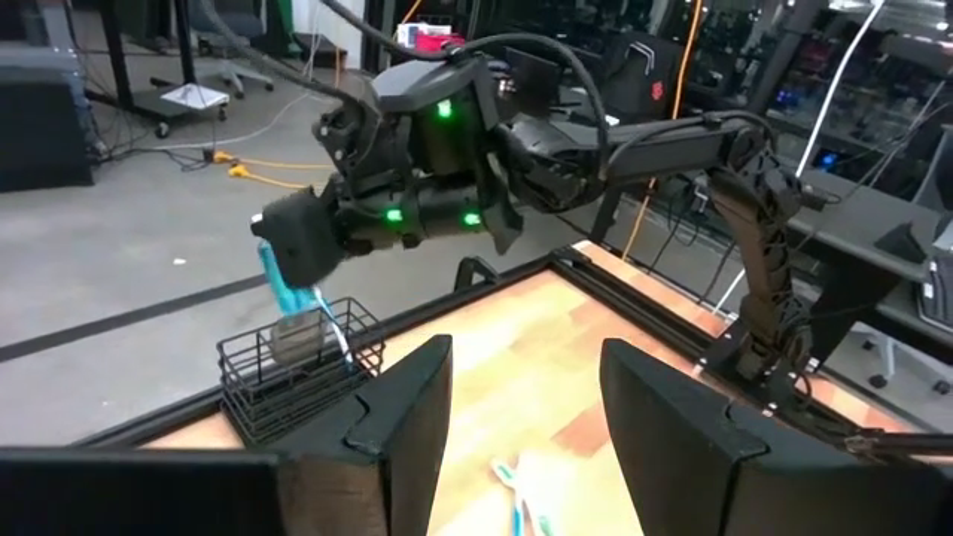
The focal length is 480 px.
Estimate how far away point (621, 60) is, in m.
3.156
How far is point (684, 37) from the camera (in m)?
3.182
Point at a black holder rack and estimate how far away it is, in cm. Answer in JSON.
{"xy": [289, 372], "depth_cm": 52.9}
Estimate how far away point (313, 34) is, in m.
4.932
